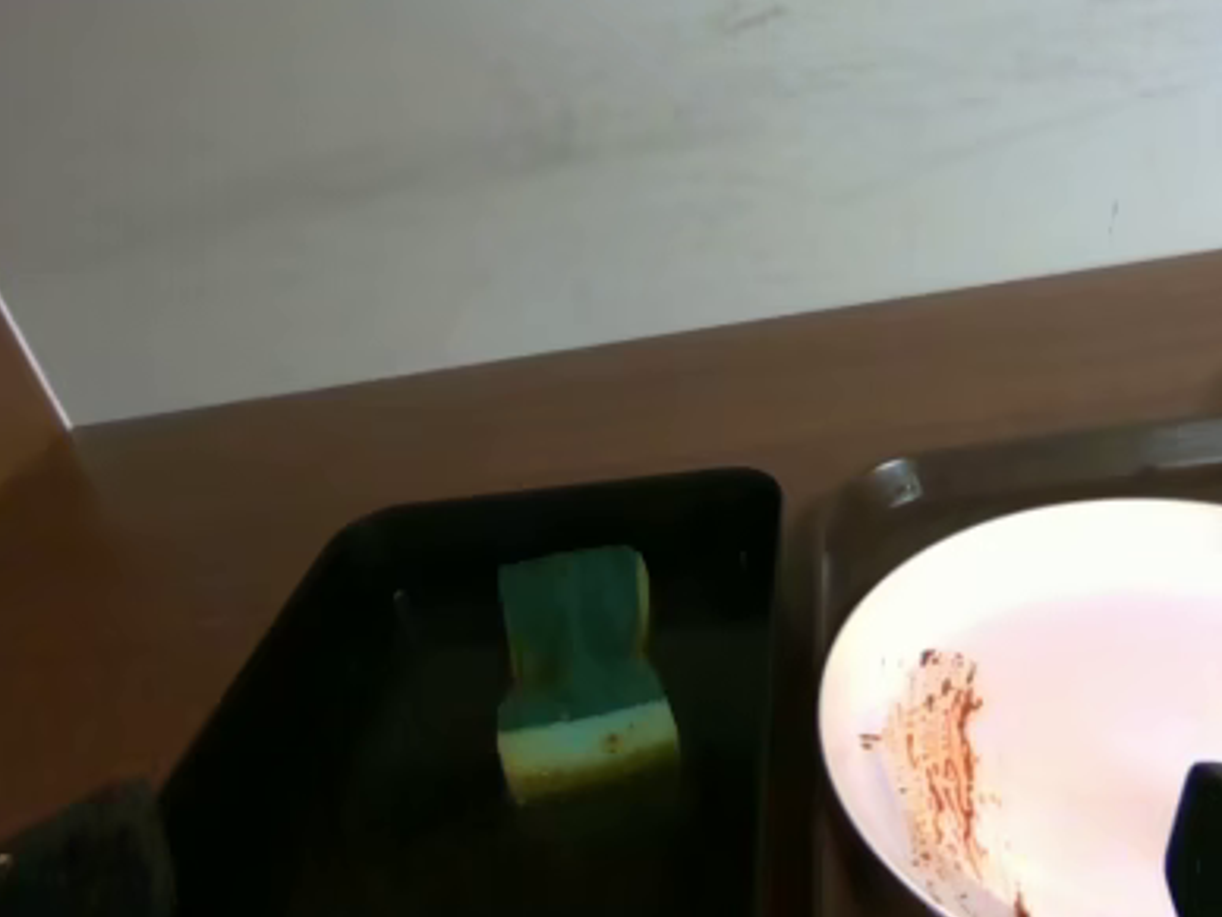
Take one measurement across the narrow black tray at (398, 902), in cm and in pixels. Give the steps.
Actual size ≈ 17.5 cm
Edge pixels: (193, 748), (763, 748)
Size in pixels = 763 − 193 = 570 px
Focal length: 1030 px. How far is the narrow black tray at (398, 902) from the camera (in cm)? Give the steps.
Depth = focal length × actual size ÷ size in pixels = 1030 × 17.5 ÷ 570 = 31.6 cm
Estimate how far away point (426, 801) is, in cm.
33.3
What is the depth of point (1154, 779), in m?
0.283
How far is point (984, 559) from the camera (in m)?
0.352
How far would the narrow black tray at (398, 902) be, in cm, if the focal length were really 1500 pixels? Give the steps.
Depth = focal length × actual size ÷ size in pixels = 1500 × 17.5 ÷ 570 = 46.1 cm
